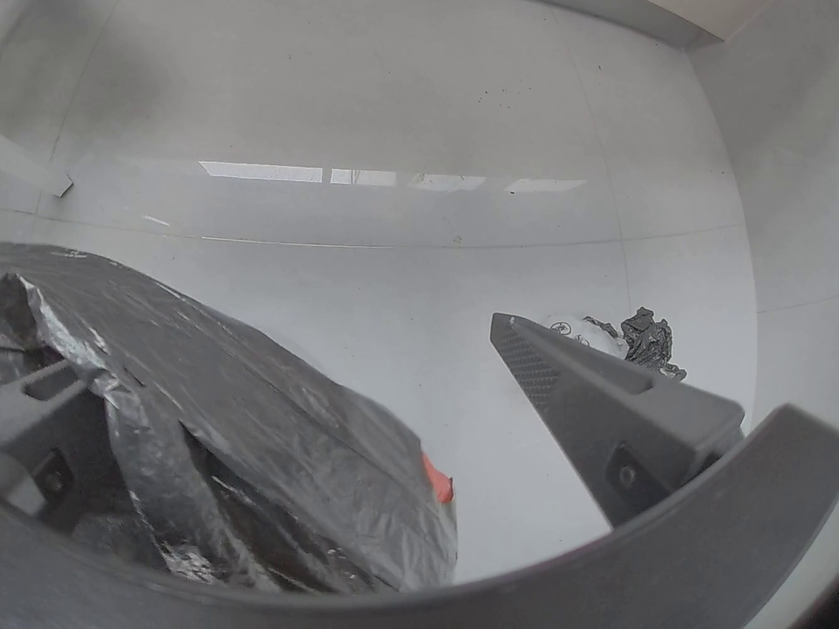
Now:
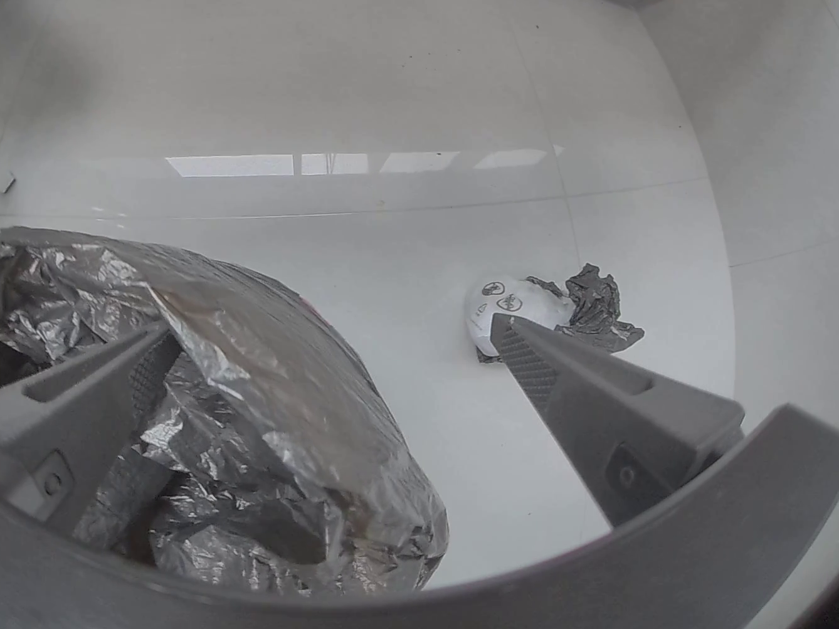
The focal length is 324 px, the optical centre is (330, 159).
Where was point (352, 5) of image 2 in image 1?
[427, 33]
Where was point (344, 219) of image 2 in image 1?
[420, 252]
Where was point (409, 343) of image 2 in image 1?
[472, 377]
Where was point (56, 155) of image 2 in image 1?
[118, 161]
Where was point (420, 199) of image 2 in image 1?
[491, 236]
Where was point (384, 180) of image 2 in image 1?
[458, 215]
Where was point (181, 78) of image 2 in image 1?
[256, 94]
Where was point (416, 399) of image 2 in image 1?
[474, 431]
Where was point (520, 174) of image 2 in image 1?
[582, 215]
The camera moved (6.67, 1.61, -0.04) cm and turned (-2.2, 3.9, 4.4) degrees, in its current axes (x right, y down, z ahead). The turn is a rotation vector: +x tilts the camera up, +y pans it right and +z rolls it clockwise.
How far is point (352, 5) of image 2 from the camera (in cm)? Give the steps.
Same point in image 1: (427, 33)
Lens distortion: too large to triangulate
Depth by eye: about 46.9 cm
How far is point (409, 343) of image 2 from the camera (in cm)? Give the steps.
Same point in image 1: (472, 377)
Lens distortion: too large to triangulate
Depth by eye: about 31.1 cm
